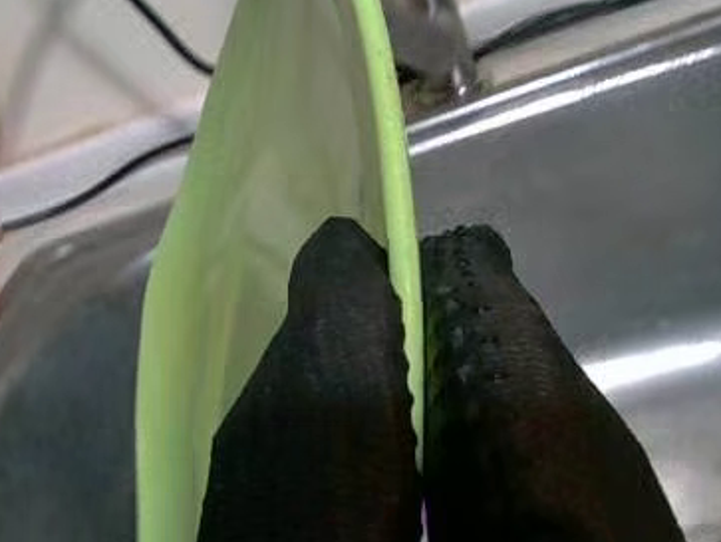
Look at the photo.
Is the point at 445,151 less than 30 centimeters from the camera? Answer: No.
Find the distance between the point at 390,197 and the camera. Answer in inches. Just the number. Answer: 3.2
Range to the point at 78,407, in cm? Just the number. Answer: 36.8
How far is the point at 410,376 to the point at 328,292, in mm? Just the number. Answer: 11
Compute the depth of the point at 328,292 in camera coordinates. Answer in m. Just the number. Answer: 0.074
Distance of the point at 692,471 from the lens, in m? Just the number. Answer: 0.403
